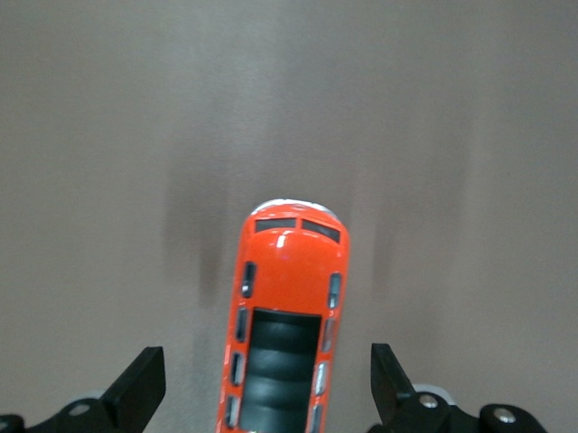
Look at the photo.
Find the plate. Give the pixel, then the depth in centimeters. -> This image doesn't seem to have a plate in it.
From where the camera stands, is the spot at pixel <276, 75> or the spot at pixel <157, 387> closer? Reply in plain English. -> Comparing how far the spot at pixel <276, 75> and the spot at pixel <157, 387> are from the camera, the nearer is the spot at pixel <157, 387>.
